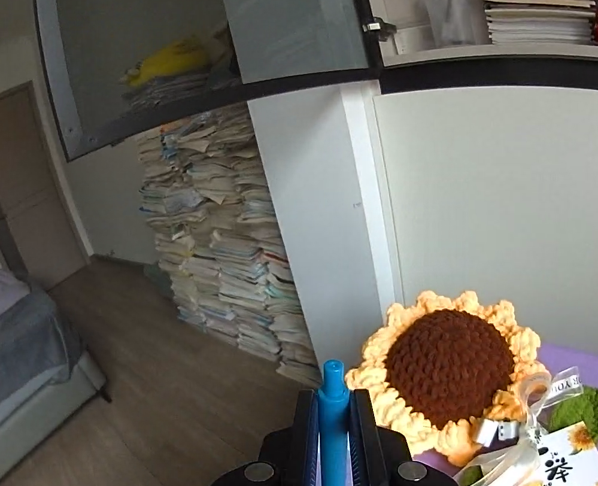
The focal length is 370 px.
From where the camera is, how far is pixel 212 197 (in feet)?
3.64

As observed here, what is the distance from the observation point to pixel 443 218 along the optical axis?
0.63 m

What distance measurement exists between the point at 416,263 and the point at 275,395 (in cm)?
68.9

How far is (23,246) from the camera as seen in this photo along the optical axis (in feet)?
9.41

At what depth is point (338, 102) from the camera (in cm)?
59.5

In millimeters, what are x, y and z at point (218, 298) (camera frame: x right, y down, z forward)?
(-311, 205, 1383)

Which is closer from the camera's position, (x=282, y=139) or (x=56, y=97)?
(x=56, y=97)

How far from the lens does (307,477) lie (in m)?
0.07

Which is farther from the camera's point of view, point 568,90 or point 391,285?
point 391,285

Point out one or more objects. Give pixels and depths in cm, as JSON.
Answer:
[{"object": "blue pen", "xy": [333, 470], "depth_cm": 11.0}]

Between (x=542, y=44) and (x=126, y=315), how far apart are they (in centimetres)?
220.2

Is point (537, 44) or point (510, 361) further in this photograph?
point (537, 44)

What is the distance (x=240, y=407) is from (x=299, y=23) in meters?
1.08

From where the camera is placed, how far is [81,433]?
3.674 ft

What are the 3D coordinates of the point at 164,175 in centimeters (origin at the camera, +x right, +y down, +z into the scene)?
(-48.6, -25.7, 126.5)

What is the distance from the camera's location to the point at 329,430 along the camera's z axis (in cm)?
11.0

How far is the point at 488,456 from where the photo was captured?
0.23 meters

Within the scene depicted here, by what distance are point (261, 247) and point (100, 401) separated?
98.3 centimetres
